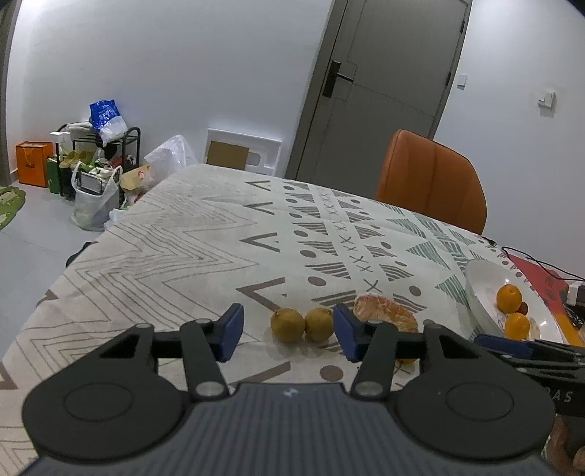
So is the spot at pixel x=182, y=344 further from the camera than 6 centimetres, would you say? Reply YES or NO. YES
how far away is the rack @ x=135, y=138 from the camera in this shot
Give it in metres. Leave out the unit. 1.422
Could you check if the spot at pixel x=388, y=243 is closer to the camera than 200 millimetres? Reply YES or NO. NO
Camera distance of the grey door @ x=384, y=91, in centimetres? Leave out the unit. 141.4
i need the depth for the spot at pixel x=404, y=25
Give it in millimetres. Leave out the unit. 1163
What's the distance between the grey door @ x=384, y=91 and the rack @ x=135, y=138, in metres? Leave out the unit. 1.577
